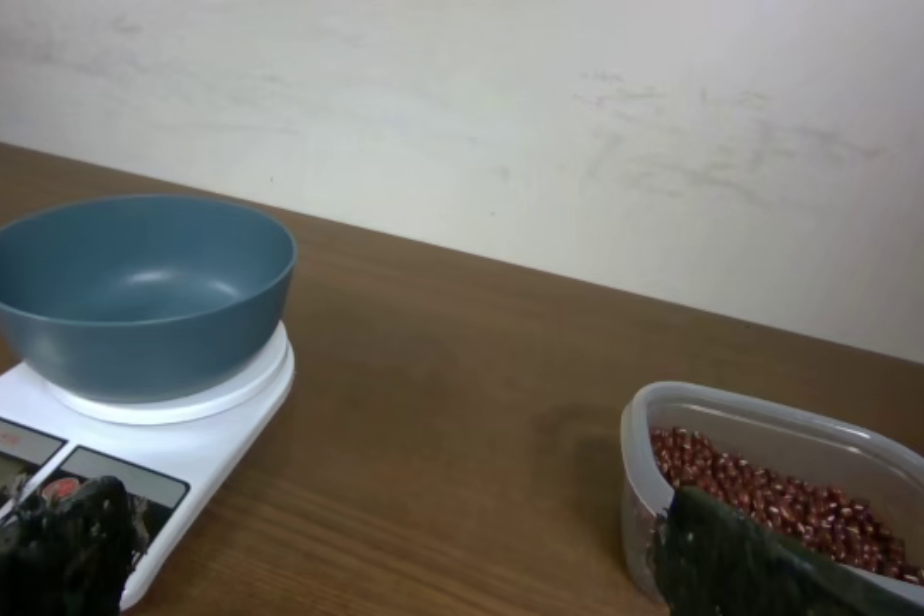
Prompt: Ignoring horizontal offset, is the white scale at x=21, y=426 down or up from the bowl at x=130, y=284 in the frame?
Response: down

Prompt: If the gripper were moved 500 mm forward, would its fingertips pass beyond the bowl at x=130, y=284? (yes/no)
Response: yes

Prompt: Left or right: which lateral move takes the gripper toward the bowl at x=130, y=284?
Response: left

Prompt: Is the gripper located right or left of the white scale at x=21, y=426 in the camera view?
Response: right

